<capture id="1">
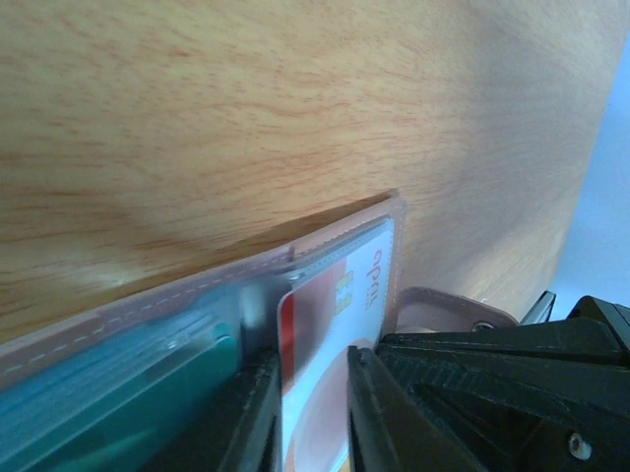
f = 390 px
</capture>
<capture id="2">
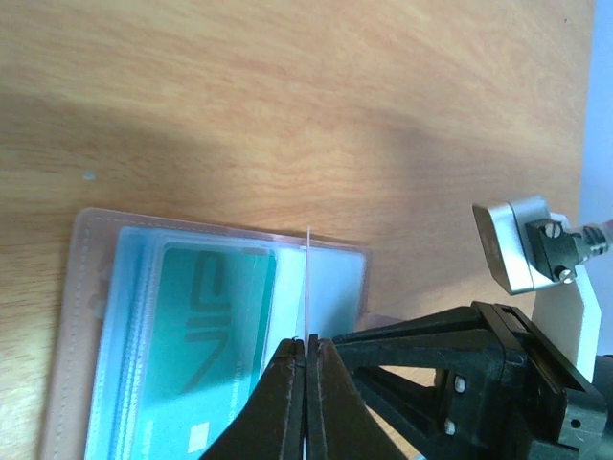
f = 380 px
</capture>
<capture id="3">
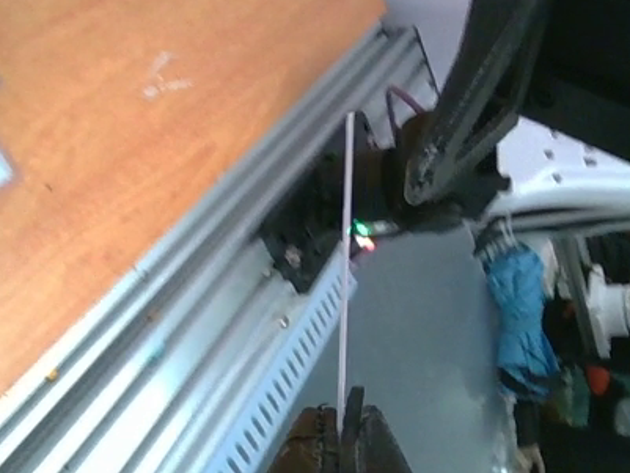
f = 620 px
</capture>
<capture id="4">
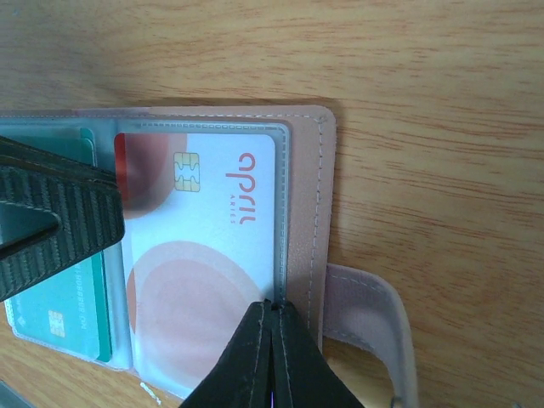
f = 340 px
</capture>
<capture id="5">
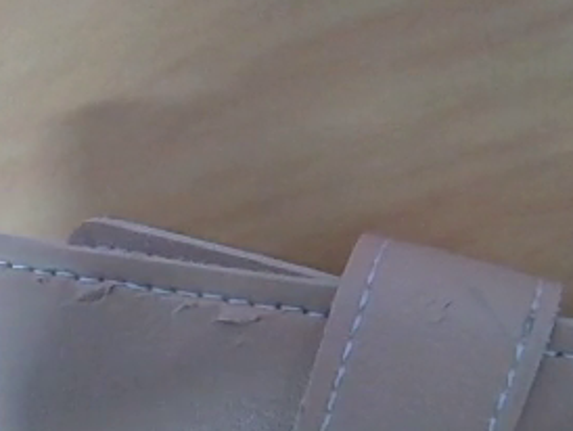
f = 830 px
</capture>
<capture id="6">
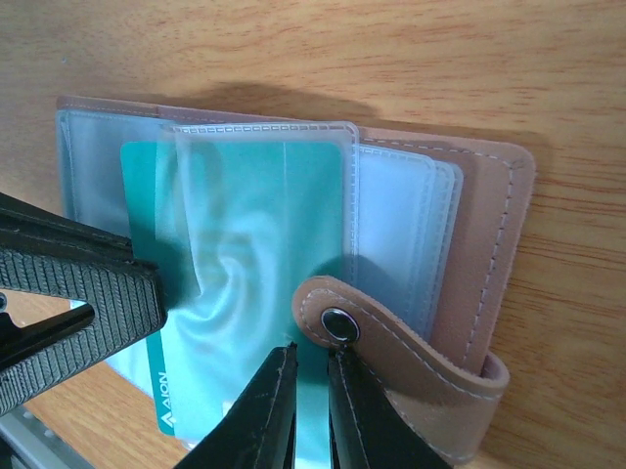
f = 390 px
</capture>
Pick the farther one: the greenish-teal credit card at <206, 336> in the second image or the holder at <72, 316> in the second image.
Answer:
The greenish-teal credit card
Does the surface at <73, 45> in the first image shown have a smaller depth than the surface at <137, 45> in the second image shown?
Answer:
Yes
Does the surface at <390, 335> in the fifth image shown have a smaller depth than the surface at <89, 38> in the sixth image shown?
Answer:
Yes
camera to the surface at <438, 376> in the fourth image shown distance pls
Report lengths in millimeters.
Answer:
82mm
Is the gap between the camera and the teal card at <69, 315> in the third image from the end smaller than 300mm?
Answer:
Yes
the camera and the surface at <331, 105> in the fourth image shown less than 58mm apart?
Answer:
No
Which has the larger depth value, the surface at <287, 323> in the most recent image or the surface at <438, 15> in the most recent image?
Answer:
The surface at <287, 323> in the most recent image
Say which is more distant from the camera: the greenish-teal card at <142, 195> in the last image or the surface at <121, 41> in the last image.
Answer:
The surface at <121, 41> in the last image
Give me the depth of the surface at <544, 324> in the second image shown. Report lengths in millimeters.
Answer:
176mm
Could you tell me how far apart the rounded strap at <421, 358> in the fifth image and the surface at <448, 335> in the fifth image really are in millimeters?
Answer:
4mm
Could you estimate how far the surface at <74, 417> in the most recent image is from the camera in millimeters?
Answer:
204mm
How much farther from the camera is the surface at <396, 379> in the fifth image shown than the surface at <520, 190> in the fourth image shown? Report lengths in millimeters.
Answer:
22mm
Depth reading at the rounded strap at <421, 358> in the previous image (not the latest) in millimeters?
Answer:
90mm
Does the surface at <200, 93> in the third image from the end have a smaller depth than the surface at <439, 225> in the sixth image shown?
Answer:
No
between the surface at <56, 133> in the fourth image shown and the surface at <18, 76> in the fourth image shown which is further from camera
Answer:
The surface at <18, 76> in the fourth image shown
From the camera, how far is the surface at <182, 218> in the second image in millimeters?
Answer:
152mm
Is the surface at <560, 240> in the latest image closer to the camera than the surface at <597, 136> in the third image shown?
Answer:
Yes
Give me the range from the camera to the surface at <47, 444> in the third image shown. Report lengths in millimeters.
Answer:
307mm
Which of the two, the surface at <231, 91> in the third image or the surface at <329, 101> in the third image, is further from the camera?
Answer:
The surface at <329, 101> in the third image
